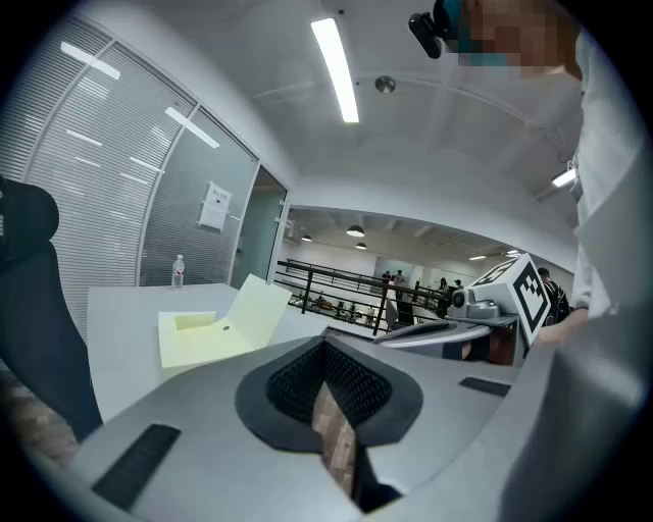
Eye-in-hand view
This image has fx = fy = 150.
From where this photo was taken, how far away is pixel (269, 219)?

approximately 252.8 cm

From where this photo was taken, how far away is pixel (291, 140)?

approximately 226.9 cm

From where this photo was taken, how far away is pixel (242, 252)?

approximately 219.8 cm

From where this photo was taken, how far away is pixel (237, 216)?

approximately 169.7 cm

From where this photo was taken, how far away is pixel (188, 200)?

approximately 109.3 cm

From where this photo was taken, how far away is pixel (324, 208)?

approximately 257.3 cm

